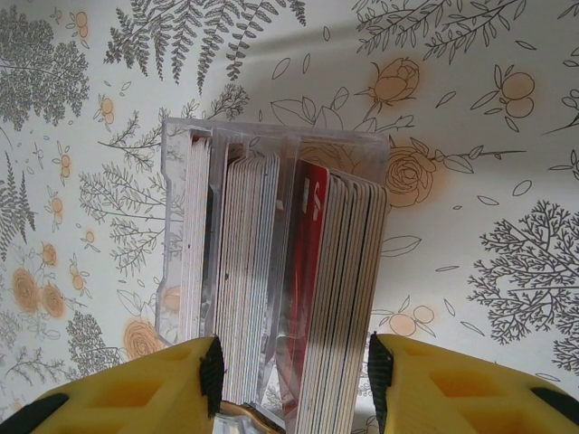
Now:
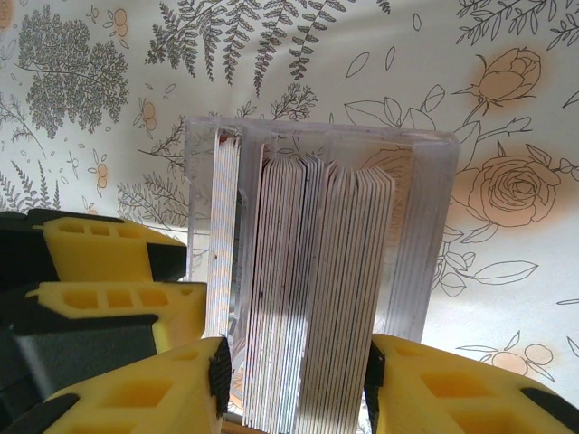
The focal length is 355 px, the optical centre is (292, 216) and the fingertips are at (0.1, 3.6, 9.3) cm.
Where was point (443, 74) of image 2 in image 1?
[347, 78]
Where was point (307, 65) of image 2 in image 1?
[240, 68]
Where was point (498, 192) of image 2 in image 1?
[390, 177]
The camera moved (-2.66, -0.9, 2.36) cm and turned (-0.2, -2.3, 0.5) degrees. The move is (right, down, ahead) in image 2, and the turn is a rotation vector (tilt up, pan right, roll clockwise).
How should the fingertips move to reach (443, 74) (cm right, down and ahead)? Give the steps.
In image 1: (347, 78)
Lens distortion: small
With the camera's turn undone = (347, 78) rotated by (0.2, 2.3, -0.5) degrees = (361, 75)
Shift in x = 361 − 443 = -82 px
Pixels from centre = 361 − 292 = 69 px
Depth = (focal length × move right − pixels from centre × move ahead) / shift = (355 × (-2.66) − 69 × 2.36) / (-82) = (-944.3 − 162.84) / (-82) = -1107.14 / (-82) = 13.5 cm
Right of the camera = (x − centre x) × depth / focal length = (443 − 292) × 13.5 / 355 = 5.7 cm
Down from the camera = (y − centre y) × depth / focal length = (74 − 216) × 13.5 / 355 = -5.4 cm
From the fingertips = (right, down, depth) − fingertips = (5.7, -5.4, 13.5) − (0.1, 3.6, 9.3) = (5.6, -9.0, 4.2) cm
Between the fingers? no
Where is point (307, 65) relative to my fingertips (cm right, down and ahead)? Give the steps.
In image 1: (240, 68)
Lens distortion: small
With the camera's turn undone = (240, 68) rotated by (0.2, 2.3, -0.5) degrees = (253, 68)
Shift in x = 253 − 307 = -54 px
Pixels from centre = 253 − 292 = -39 px
Depth = (focal length × move right − pixels from centre × move ahead) / shift = (355 × (-2.66) − (-39) × 2.36) / (-54) = (-944.3 − (-92.04)) / (-54) = -852.26 / (-54) = 15.8 cm
Right of the camera = (x − centre x) × depth / focal length = (307 − 292) × 15.8 / 355 = 0.7 cm
Down from the camera = (y − centre y) × depth / focal length = (65 − 216) × 15.8 / 355 = -6.7 cm
From the fingertips = (right, down, depth) − fingertips = (0.7, -6.7, 15.8) − (0.1, 3.6, 9.3) = (0.6, -10.3, 6.5) cm
Between the fingers? no
